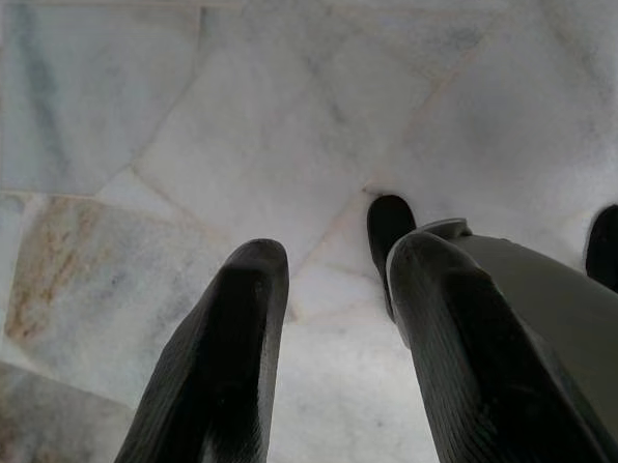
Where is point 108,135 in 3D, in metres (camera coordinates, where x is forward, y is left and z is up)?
(0.689, 0.331, 0.159)

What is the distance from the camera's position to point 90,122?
69.2 cm

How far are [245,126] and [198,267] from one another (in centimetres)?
23.9

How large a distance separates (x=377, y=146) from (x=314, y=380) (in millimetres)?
381

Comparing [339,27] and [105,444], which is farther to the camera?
[105,444]

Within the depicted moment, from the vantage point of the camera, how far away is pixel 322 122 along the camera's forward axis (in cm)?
63.8

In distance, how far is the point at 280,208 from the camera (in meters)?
0.658

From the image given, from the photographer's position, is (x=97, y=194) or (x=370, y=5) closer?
(x=370, y=5)

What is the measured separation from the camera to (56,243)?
723mm

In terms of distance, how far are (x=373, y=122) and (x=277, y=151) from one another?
15.3 cm

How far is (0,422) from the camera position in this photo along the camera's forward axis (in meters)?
0.770

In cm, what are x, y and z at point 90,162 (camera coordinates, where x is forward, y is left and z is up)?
(69.9, 36.4, 11.6)

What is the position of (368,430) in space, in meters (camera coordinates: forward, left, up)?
(0.671, -0.095, -0.316)

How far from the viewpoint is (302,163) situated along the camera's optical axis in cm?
64.7

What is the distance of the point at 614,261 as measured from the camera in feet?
1.948

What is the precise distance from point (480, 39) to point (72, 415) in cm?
91.6

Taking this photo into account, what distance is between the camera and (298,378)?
2.229 feet

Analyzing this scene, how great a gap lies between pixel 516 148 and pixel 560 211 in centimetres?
11.2

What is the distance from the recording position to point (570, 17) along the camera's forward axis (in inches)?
23.31

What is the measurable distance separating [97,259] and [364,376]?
483mm
